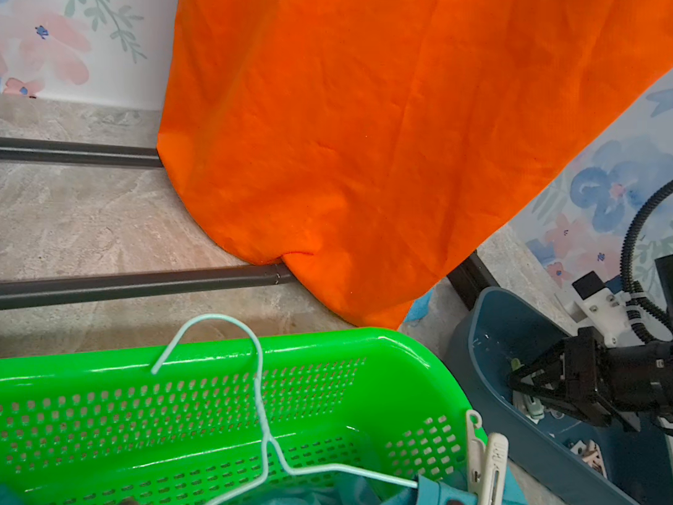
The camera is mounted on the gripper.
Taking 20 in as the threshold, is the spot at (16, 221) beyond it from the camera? no
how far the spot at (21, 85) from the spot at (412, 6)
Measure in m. Around 0.447 m, point to point.
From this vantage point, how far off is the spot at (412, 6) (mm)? The depth is 307 mm.
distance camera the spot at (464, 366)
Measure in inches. It's 16.6 in away.
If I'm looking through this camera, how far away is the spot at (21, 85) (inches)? Maybe 18.1 in.
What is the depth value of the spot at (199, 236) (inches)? Approximately 17.2 in.
